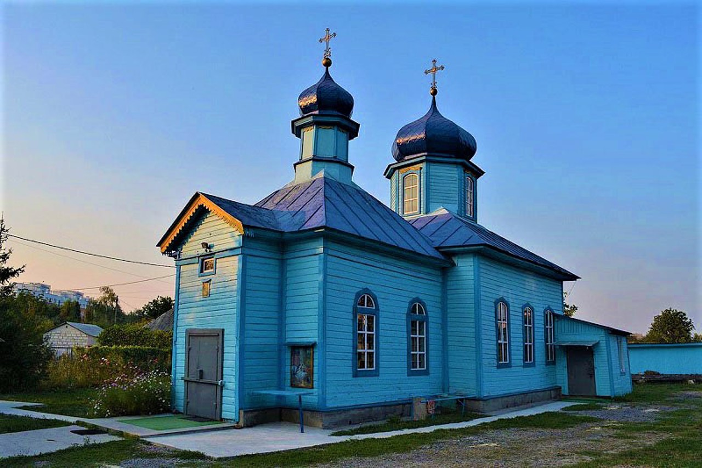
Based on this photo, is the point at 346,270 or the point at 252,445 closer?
the point at 252,445

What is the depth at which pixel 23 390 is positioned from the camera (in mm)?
18453

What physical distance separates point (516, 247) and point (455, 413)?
24.0ft

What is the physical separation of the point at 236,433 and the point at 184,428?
982mm

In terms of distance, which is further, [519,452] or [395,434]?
[395,434]

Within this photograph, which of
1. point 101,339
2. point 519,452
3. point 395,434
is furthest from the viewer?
point 101,339

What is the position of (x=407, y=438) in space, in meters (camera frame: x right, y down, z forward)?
(0.96, 3.48, 10.70)

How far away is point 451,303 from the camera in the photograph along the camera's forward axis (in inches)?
633

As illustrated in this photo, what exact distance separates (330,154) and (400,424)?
287 inches

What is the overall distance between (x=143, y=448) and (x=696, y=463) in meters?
7.76

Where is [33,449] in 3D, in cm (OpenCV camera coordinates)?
(-462, 313, 916)

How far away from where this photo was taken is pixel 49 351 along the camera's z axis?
19.7 metres

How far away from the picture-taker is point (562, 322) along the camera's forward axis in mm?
20438

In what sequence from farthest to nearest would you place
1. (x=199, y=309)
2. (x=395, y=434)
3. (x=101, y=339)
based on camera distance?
1. (x=101, y=339)
2. (x=199, y=309)
3. (x=395, y=434)

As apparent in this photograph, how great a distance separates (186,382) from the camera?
43.1ft

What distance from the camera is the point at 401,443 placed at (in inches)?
400

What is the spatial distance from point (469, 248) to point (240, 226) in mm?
6261

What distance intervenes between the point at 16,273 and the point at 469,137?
16199 mm

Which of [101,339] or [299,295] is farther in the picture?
[101,339]

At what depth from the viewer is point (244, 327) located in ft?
39.7

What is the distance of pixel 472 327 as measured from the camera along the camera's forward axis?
15.5 m

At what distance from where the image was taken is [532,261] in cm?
1852

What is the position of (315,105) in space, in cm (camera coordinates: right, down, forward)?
(-95, -343, 1681)
